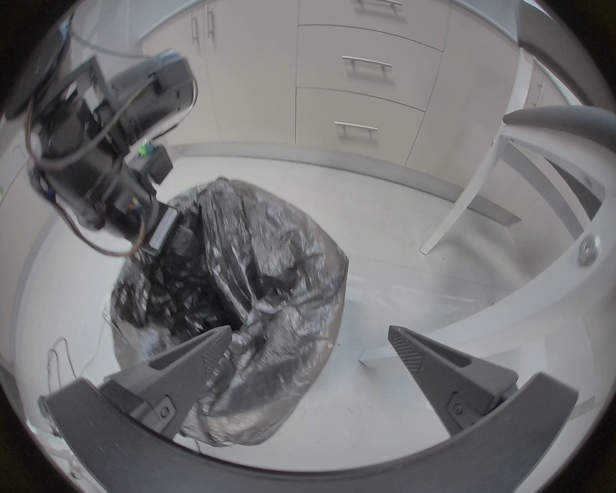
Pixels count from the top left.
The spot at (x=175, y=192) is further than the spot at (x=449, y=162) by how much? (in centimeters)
12.4 cm

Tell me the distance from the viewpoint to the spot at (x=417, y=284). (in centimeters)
39.5 cm

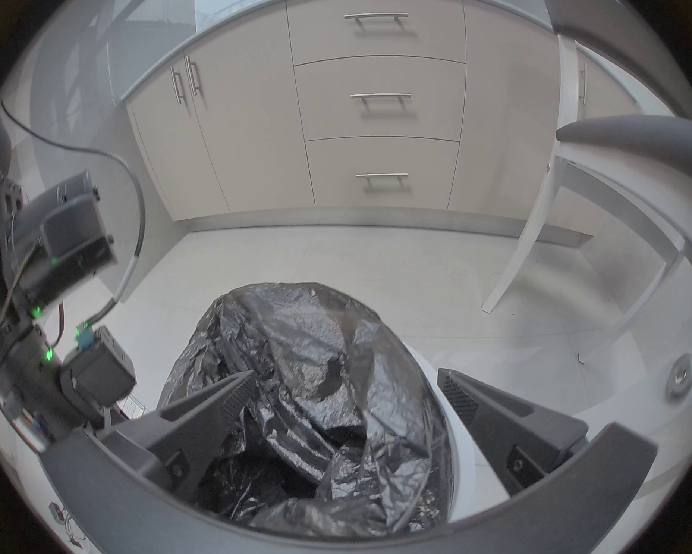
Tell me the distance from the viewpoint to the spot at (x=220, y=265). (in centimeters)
64.8 cm

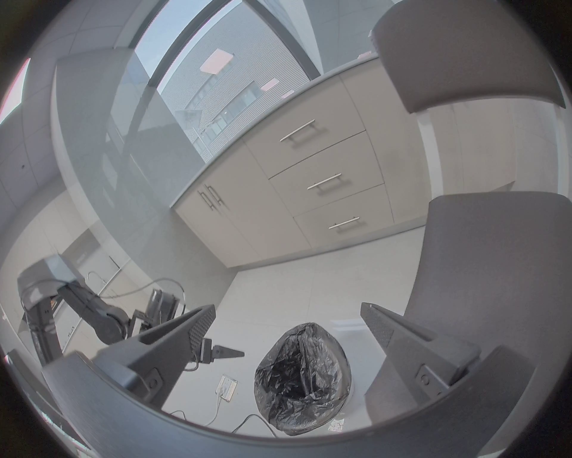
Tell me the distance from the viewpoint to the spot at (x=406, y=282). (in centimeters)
51.5 cm

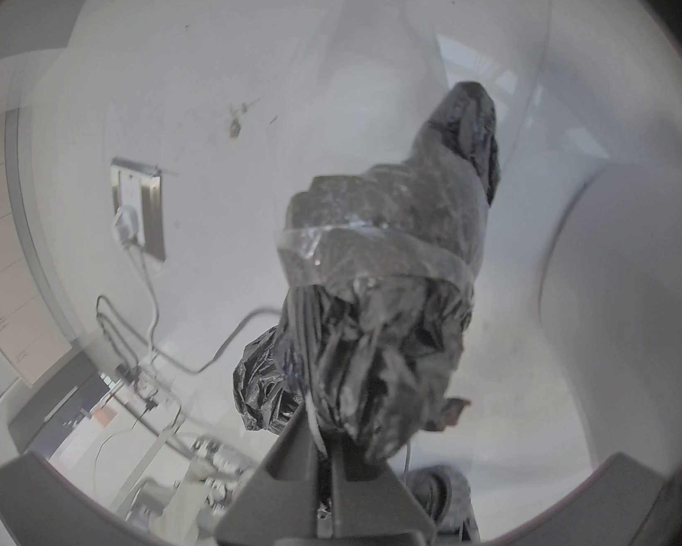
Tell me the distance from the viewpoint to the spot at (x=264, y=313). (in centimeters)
21.3 cm

